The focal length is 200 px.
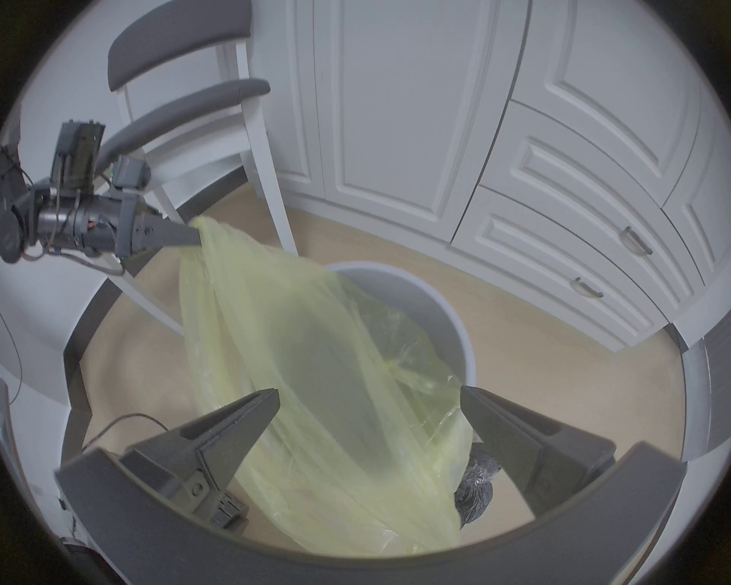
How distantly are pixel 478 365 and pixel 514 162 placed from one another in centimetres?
43.3

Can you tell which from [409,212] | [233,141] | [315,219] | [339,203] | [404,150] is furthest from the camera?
[315,219]

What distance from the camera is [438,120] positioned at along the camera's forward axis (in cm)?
29.1

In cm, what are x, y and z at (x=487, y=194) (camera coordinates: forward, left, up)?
(35.4, -25.9, 21.0)

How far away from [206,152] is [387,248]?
50.3 cm

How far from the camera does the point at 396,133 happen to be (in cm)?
34.7

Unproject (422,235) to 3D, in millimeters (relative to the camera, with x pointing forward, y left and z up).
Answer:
(535, -162, 160)

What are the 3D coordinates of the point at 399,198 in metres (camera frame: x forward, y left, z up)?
(0.478, -0.087, 0.243)

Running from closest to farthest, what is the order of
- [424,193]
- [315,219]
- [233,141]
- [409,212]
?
1. [233,141]
2. [424,193]
3. [409,212]
4. [315,219]

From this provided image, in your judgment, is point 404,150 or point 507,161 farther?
point 404,150

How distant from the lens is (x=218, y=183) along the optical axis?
71.4 cm

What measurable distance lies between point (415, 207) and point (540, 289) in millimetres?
425

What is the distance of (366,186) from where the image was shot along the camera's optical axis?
0.490 meters

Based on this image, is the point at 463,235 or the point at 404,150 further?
the point at 463,235

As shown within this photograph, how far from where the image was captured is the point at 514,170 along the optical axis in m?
0.287

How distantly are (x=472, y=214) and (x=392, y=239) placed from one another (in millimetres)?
254

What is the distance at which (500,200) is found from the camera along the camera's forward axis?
347 millimetres

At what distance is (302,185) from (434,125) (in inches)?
17.47

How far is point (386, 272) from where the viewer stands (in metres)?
0.234

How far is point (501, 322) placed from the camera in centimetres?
46.7

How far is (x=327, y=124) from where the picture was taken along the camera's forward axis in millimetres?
388

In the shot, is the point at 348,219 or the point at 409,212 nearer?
the point at 409,212

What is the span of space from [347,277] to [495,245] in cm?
40.9
